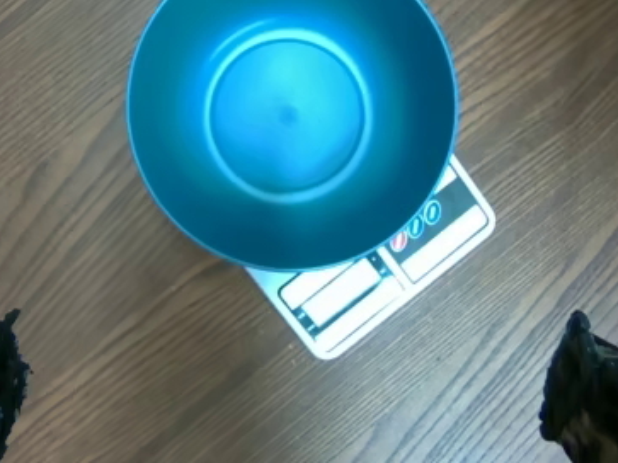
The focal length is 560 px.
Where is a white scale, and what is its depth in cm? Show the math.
Pixel: (334, 302)
Edges: (285, 317), (480, 193)
Size in pixels = sqrt((480 - 285)^2 + (317 - 193)^2) = 231 px
Actual size: about 15.3 cm
Depth = focal length * actual size / size in pixels = 560 * 15.3 / 231 = 37.1 cm
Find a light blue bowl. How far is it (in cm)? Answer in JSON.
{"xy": [293, 85], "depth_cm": 34.2}
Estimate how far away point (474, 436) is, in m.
0.38
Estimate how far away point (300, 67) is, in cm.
34.2
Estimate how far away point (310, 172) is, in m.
0.34
